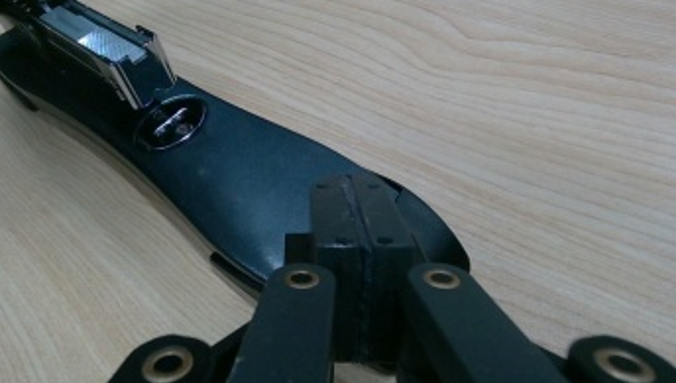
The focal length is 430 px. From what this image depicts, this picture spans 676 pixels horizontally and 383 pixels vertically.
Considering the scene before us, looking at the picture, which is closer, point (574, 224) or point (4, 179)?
point (574, 224)

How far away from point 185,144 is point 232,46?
3.20 inches

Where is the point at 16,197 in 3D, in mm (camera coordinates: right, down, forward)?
(-124, 2, 155)

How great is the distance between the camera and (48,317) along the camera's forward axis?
12.5cm

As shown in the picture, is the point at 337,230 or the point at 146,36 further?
the point at 146,36

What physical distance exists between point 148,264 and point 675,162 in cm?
16.9

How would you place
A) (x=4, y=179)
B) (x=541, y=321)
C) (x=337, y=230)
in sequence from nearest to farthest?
(x=337, y=230), (x=541, y=321), (x=4, y=179)

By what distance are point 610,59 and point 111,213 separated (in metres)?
0.196

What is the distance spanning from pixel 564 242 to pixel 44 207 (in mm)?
176

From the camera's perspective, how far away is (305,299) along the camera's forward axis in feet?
0.213

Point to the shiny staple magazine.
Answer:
[103,52]

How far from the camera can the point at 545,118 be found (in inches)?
6.11

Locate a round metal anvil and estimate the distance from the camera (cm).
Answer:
(169, 122), 14.5 cm

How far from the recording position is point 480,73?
0.173 metres

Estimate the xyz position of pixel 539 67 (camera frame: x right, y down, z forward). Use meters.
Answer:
(0.079, -0.049, 0.172)

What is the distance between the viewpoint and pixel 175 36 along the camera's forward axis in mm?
213

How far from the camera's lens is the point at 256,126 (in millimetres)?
144

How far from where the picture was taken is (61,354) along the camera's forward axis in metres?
0.118

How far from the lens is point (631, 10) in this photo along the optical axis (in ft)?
0.614
